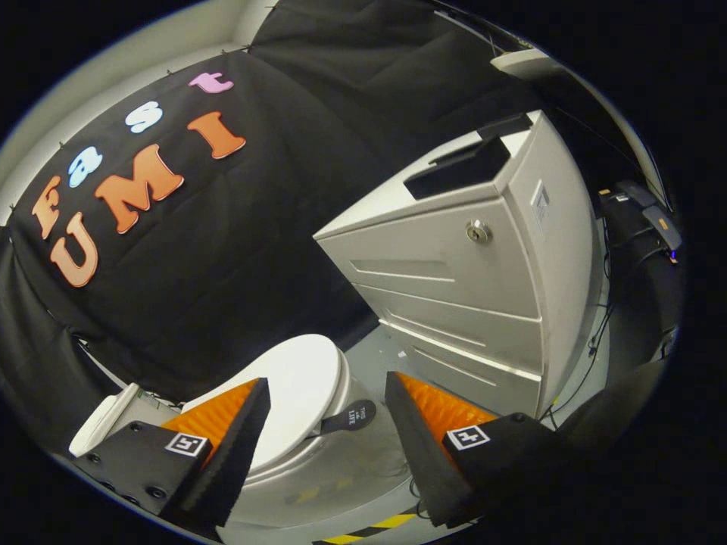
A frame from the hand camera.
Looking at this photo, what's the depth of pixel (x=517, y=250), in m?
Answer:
Maybe 0.162 metres.
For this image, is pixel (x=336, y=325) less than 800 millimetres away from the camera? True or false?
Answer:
False.
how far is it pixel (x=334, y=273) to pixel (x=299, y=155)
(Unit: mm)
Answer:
Looks like 678 millimetres.
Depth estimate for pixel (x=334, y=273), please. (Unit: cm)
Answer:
Its depth is about 123.8 centimetres.
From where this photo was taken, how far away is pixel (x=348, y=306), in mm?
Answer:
The camera is 1342 millimetres from pixel (x=348, y=306).
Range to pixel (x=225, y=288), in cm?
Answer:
It's 101.6 centimetres away.
